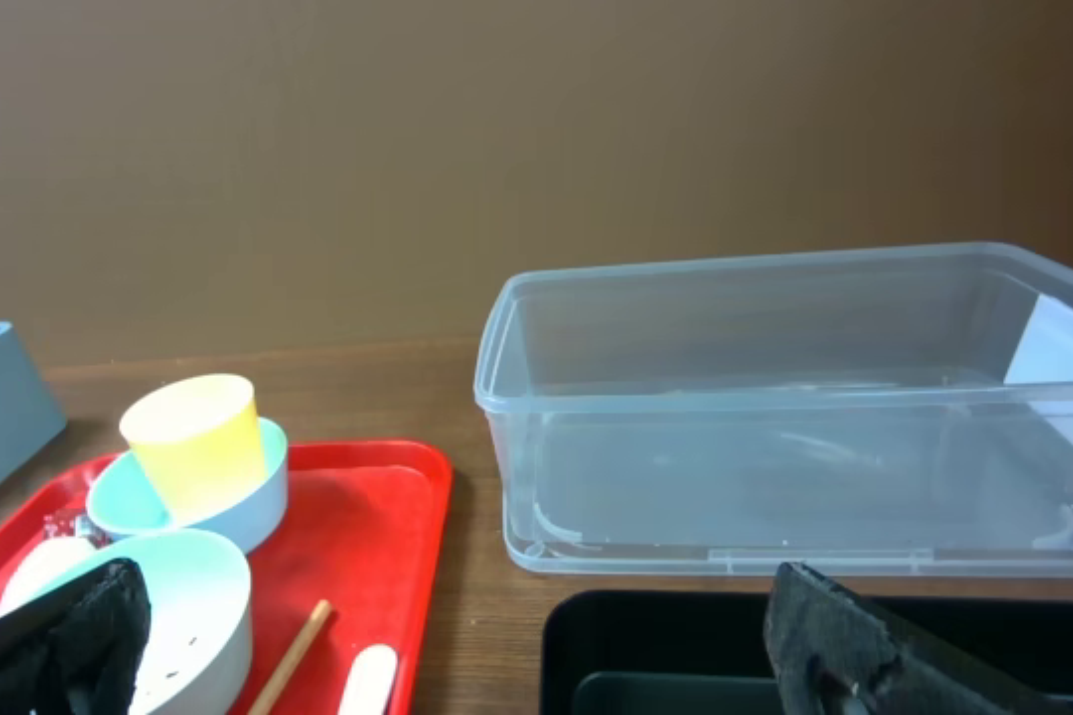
**Question:** How wide does the cup at (191, 426) measure, in cm?
**Answer:** 6.8 cm

**Question:** Depth estimate for the stick at (275, 686), please. [cm]
**Answer:** 28.9 cm

**Question:** Tell me: the red tray at (350, 553) or the black tray at (650, 652), which is nearer the camera?
**Answer:** The black tray

